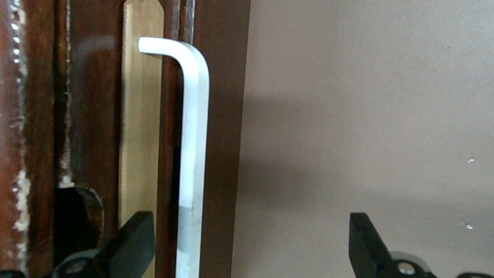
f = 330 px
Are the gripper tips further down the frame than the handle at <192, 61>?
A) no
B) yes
B)
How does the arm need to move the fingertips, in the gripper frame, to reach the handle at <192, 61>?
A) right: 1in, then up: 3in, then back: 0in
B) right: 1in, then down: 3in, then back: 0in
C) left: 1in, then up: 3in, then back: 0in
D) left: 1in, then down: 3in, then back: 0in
C)
